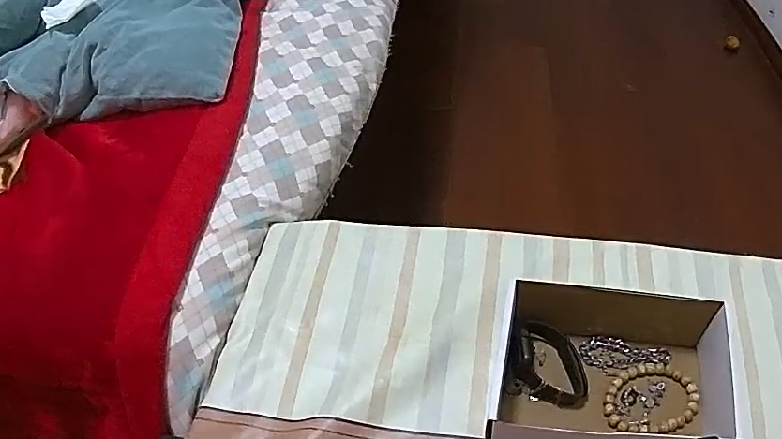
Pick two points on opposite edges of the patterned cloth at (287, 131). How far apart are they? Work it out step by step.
Real size ≈ 13.2 cm
Edges: (246, 116), (348, 153)
Apparent size = √((348 - 246)² + (153 - 116)²) = 109 px
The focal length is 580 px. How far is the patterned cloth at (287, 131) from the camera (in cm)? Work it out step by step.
Depth = focal length · real size / apparent size = 580 · 13.2 / 109 = 70.2 cm
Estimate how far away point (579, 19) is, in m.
1.62
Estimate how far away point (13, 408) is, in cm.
51.5
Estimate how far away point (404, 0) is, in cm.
172.7
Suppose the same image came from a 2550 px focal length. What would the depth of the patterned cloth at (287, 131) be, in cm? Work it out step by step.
Depth = focal length · real size / apparent size = 2550 · 13.2 / 109 = 308.8 cm
